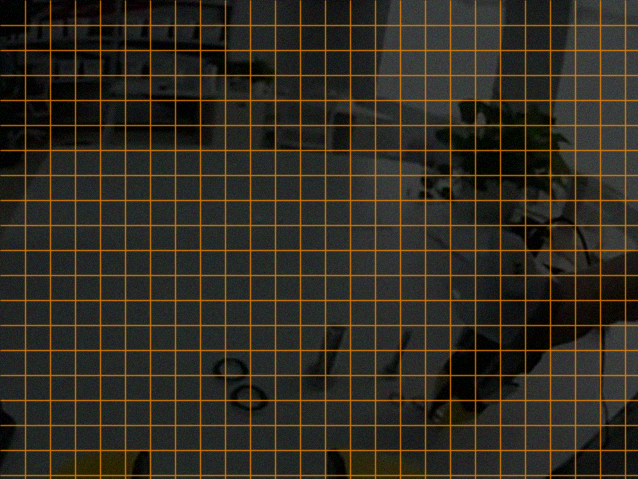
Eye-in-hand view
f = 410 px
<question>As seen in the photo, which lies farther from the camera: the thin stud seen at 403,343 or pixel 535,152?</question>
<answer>pixel 535,152</answer>
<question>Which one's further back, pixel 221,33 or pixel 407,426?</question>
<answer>pixel 221,33</answer>
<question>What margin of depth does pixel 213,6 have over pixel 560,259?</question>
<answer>about 364.9 cm</answer>
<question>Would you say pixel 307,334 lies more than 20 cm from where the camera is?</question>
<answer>yes</answer>
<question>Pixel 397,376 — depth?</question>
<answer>about 43.0 cm</answer>
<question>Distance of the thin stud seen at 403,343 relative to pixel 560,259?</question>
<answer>about 77.0 cm</answer>
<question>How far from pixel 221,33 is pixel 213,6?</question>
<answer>about 39.7 cm</answer>
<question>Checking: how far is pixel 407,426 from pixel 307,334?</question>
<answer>about 16.3 cm</answer>
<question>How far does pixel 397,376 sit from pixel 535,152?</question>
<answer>about 86.9 cm</answer>
